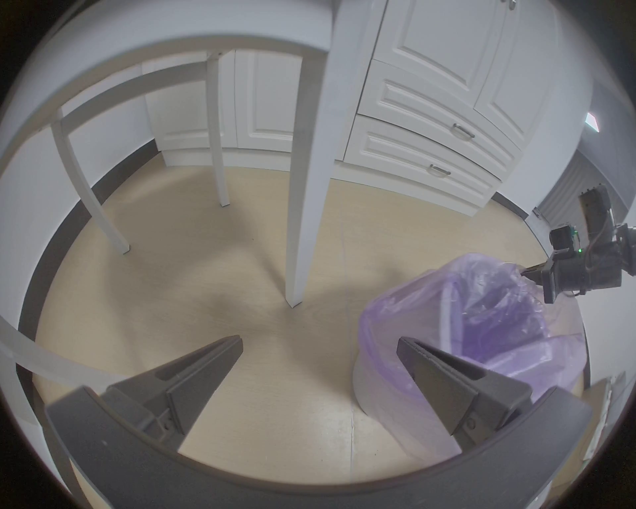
<question>Could you estimate how far pixel <182, 141> is from the camera? Tell me briefly.</question>
<answer>The depth of pixel <182, 141> is 0.496 meters.</answer>
<question>Between pixel <431, 319> and pixel <339, 221>, which is at greater depth? Tell me briefly.</question>
<answer>Looking at pixel <431, 319> and pixel <339, 221>, the one further back is pixel <339, 221>.</answer>
<question>Give the depth of pixel <210, 199> relative to the camera. Tell me briefly.</question>
<answer>The camera sees pixel <210, 199> at a depth of 0.484 meters.</answer>
<question>Along the viewing direction, how far away is pixel <265, 134>? Tell me briefly.</question>
<answer>Pixel <265, 134> is at a depth of 0.517 meters.</answer>
